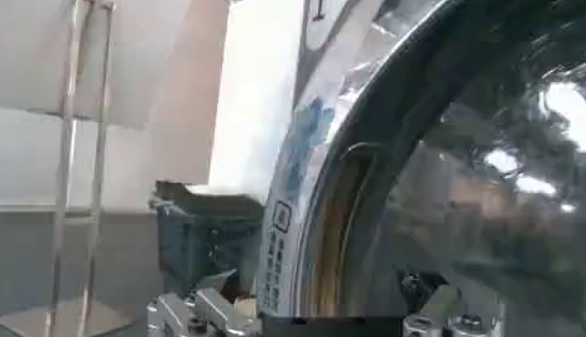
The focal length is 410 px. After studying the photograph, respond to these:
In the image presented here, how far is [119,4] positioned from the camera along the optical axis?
52.70 inches

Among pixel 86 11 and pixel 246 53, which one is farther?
pixel 246 53

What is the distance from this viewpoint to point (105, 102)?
1.359m

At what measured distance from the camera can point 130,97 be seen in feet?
4.857

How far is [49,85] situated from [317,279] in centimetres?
124.0

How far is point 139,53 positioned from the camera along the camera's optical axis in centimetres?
145.1

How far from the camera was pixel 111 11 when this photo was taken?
1.315m

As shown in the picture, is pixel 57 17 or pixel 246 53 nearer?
pixel 57 17

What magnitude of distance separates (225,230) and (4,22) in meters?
0.955

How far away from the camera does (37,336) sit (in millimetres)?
1204

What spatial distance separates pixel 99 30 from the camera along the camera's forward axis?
1311mm

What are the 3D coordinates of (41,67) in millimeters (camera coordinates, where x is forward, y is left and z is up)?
(1208, 732, 292)

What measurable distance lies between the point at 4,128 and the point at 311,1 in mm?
2853

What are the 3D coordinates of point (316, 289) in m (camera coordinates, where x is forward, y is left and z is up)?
(0.311, -0.018, -0.092)

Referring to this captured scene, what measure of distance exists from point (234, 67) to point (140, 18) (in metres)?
0.654

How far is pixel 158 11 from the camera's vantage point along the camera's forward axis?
57.27 inches

